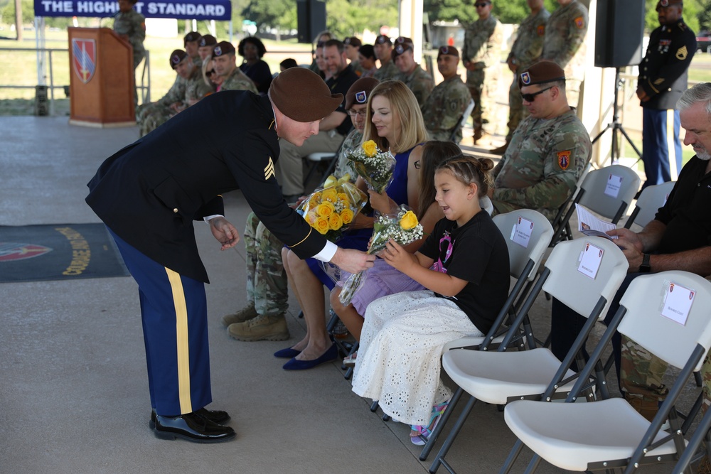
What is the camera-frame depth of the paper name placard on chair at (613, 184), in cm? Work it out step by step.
Opposite edges: (616, 175), (610, 196)
True size across the line of sight ~ 11.8 cm
Size in pixels = sqrt((616 - 610)**2 + (196 - 175)**2) = 22 px
Focal length ~ 760 px
Distance from the camera = focal length * true size / size in pixels = 760 * 11.8 / 22 = 407.6 cm
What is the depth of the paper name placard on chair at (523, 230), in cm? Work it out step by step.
Opposite edges: (525, 218), (517, 244)
True size across the line of sight ~ 11.5 cm
Size in pixels = sqrt((525 - 517)**2 + (244 - 218)**2) = 27 px
Distance from the camera = focal length * true size / size in pixels = 760 * 11.5 / 27 = 323.7 cm
